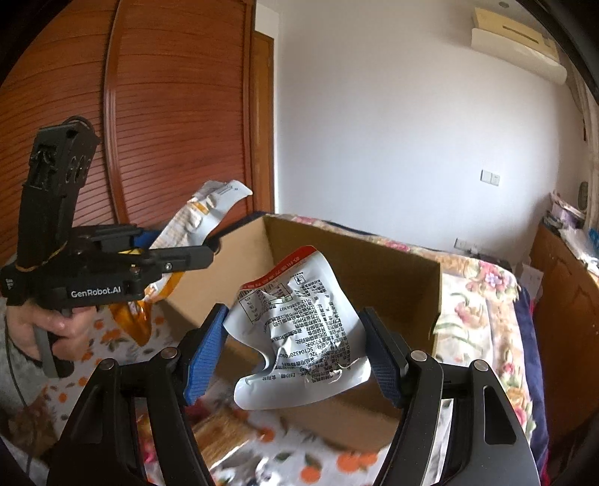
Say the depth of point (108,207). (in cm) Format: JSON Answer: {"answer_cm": 60.7}
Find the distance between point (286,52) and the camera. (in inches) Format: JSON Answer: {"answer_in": 61.3}
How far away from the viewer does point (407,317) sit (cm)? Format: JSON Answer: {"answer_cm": 31.9}
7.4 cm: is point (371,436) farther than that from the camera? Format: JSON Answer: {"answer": true}
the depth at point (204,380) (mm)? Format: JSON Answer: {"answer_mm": 76}
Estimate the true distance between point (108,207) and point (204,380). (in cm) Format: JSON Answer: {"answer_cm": 83.4}
